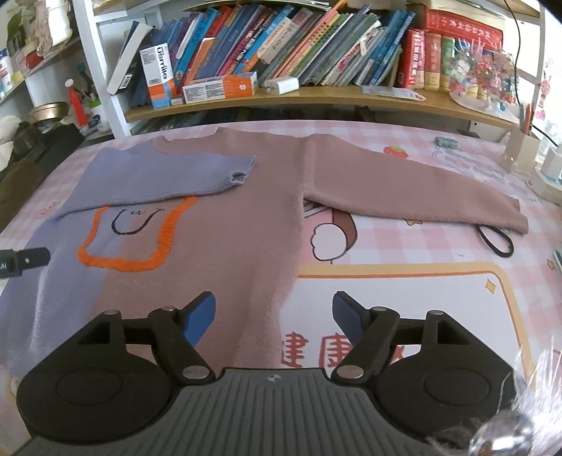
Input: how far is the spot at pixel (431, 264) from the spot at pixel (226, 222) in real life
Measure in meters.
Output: 0.199 meters
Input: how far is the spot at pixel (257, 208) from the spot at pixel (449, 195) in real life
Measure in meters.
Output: 0.222 meters
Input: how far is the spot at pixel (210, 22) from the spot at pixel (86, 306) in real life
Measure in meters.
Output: 0.534 meters
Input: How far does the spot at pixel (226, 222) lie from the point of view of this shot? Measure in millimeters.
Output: 255 millimeters
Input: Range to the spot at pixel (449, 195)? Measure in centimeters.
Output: 25.4 centimeters
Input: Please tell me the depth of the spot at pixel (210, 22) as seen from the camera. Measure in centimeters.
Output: 39.0 centimeters
